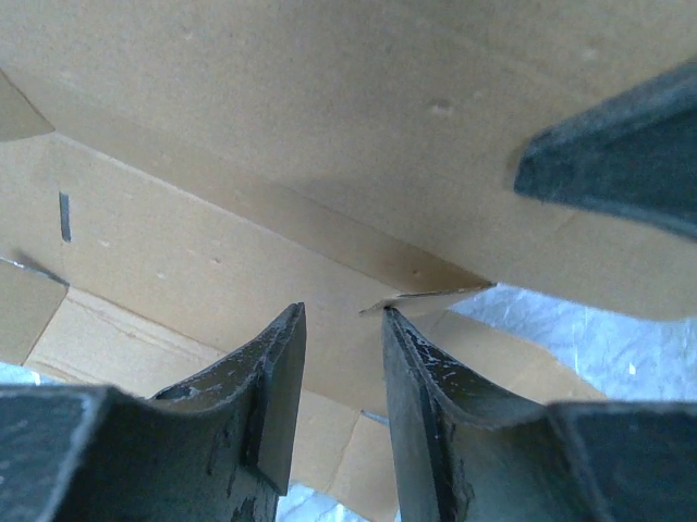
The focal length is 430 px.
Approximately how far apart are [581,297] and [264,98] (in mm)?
105

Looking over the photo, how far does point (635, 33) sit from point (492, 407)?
0.205 feet

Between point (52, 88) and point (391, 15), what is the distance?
0.109 metres

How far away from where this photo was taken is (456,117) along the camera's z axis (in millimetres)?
88

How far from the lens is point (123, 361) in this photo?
21.8 centimetres

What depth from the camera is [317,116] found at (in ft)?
0.333

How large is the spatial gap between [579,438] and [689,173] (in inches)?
2.56

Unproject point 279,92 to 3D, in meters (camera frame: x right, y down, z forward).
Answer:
(-0.016, -0.040, 0.098)

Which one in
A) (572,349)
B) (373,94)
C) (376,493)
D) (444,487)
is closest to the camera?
(444,487)

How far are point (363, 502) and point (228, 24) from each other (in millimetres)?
233

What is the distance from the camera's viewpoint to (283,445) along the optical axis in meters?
0.107

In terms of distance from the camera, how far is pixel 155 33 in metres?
0.093

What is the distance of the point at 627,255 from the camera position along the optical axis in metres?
0.105

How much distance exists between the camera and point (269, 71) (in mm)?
94

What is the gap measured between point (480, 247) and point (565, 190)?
0.126 feet

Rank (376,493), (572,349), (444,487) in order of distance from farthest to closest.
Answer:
(572,349) → (376,493) → (444,487)

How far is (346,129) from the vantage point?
0.102 m

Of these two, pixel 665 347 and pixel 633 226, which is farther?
pixel 665 347

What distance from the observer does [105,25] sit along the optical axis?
0.096 m

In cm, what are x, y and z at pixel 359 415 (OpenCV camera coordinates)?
(0.7, 8.6, 24.1)

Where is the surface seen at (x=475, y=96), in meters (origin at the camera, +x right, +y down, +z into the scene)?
(0.025, -0.033, 0.082)

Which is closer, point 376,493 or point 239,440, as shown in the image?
point 239,440

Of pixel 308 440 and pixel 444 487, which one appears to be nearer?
pixel 444 487
